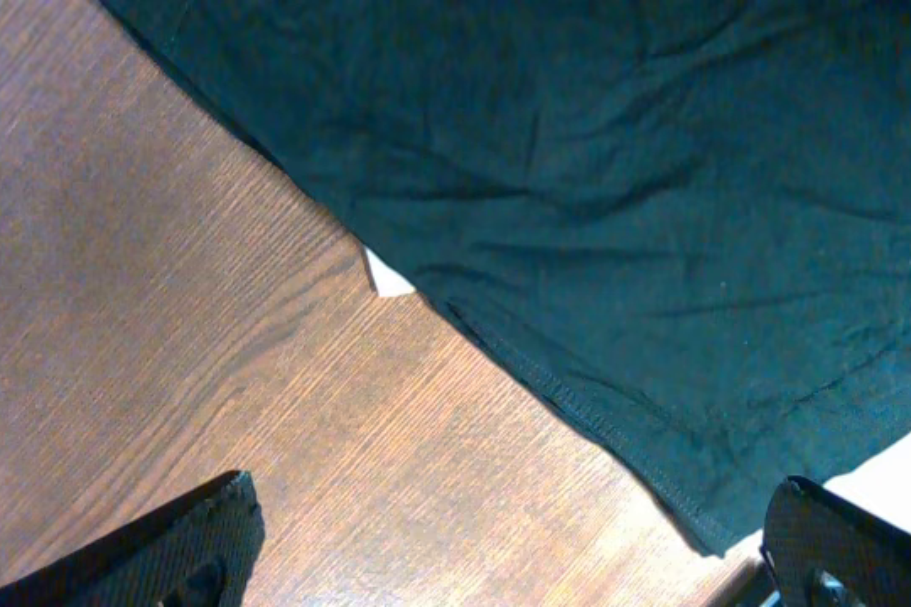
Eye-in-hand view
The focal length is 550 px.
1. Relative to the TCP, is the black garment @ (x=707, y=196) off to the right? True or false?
true
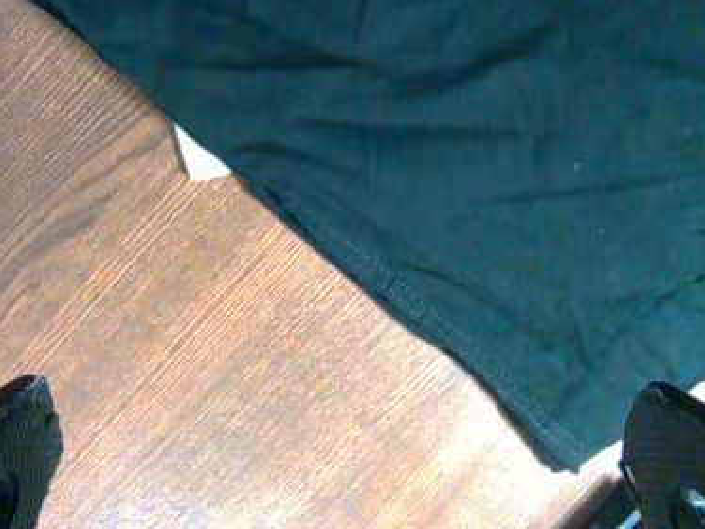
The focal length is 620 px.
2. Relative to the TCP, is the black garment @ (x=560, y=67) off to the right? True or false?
true
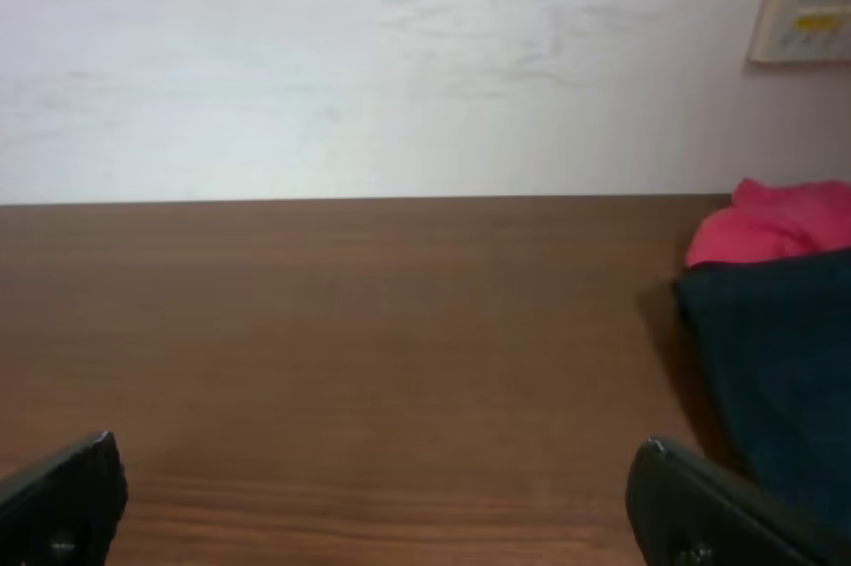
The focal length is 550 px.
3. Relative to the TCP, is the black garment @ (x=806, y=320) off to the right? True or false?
true
